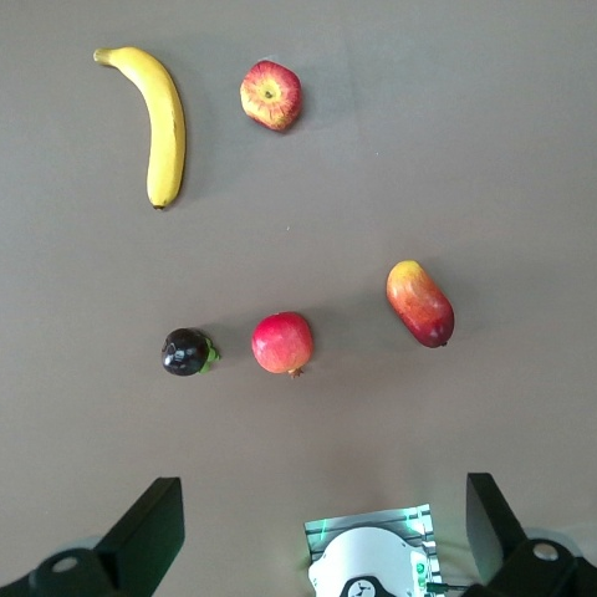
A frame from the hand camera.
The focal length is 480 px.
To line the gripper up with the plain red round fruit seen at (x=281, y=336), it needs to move 8.6 centimeters left.
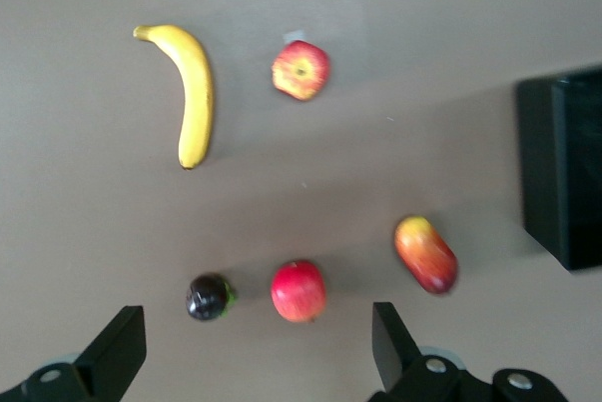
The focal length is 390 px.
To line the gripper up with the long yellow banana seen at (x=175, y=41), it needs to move 12.6 centimeters left.
